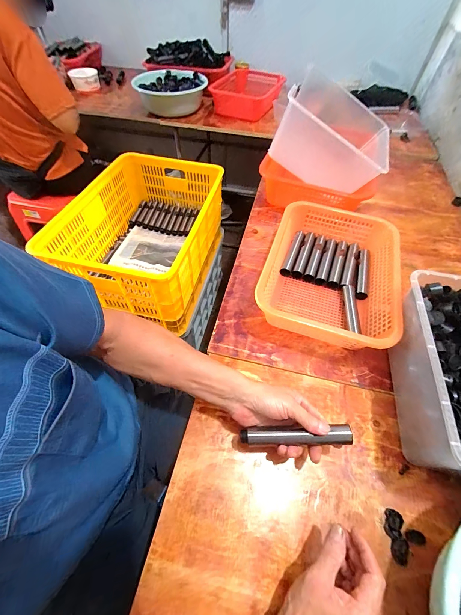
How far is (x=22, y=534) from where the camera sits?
0.211m

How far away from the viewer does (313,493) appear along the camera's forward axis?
1.222 feet

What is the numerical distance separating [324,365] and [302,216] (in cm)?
35.8

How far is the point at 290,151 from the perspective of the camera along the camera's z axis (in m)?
0.678

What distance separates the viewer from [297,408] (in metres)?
0.349

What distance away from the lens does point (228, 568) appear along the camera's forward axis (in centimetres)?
32.4

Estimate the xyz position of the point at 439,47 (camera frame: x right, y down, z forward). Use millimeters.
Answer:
(835, -1041, 1026)

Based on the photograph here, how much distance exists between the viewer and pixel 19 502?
20.6 centimetres

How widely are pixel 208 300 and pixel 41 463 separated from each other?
96.7 cm

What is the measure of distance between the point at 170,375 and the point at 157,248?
74.0 cm

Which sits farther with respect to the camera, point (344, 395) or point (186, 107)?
point (186, 107)

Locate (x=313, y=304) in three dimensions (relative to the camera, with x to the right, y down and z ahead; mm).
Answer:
(180, -6, 557)

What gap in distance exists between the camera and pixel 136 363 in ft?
1.272

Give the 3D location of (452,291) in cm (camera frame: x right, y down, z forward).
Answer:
(36.0, -2.6, 41.7)

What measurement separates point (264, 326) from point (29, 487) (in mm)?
406

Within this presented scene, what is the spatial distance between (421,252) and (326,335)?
398mm

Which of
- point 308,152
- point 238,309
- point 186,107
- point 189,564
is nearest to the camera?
point 189,564

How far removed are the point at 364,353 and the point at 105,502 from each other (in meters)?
0.487

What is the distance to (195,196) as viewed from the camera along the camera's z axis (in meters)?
1.106

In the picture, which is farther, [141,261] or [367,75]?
[367,75]

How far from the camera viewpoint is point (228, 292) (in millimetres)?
569

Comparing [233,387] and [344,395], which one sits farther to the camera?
[344,395]

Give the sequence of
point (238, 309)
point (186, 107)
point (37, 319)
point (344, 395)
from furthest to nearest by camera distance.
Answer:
point (186, 107), point (238, 309), point (344, 395), point (37, 319)
